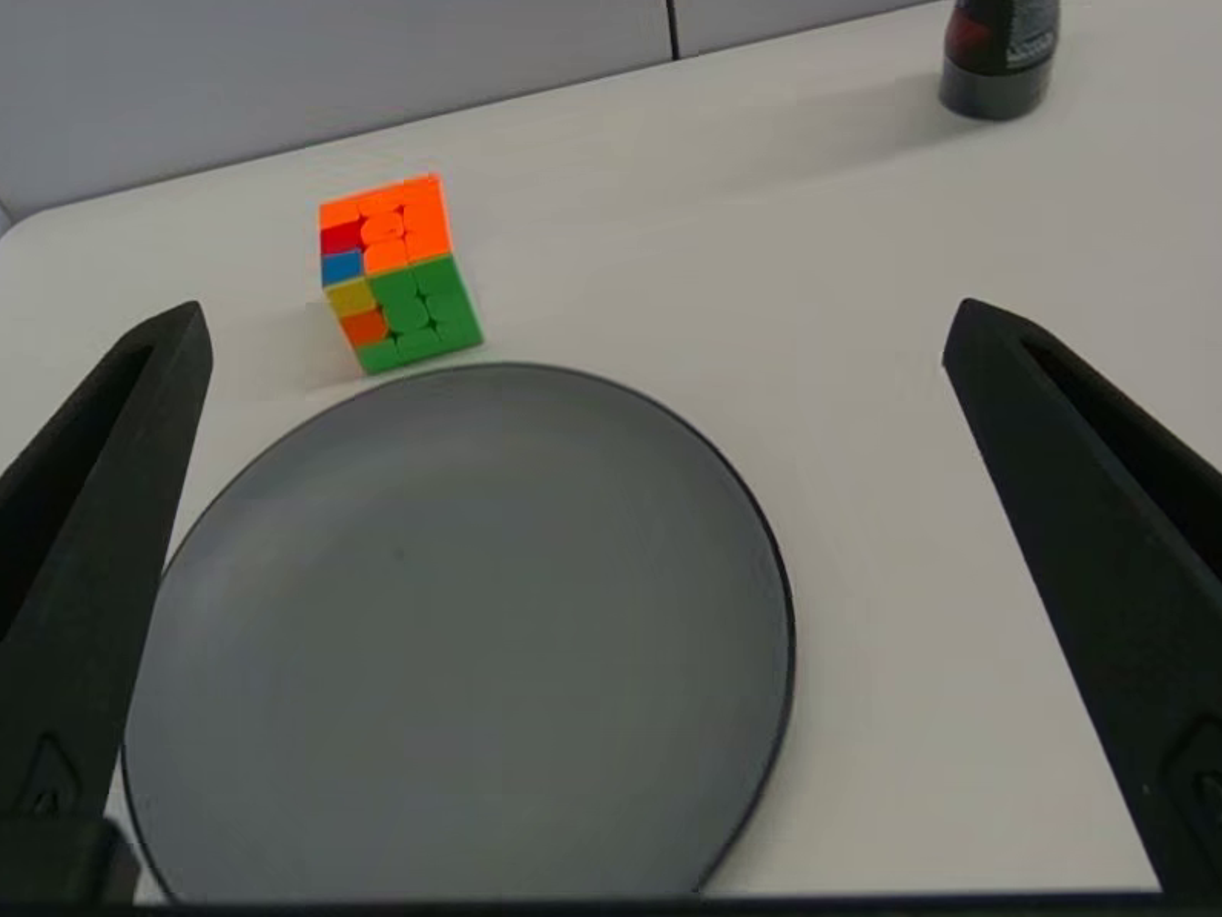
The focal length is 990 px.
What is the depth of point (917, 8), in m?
0.534
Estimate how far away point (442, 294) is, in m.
0.410
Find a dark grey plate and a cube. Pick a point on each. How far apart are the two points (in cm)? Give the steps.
Dark grey plate: pixel (472, 658), depth ≈ 33.4 cm
Cube: pixel (396, 292), depth ≈ 40.6 cm
Gap across the image ≈ 13.4 cm
Depth gap = 40.6 − 33.4 = 7.2 cm
Total distance = √(gap across the image² + depth gap²) = √(13.4² + 7.2²) = 15.2 cm
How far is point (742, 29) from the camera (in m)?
0.541
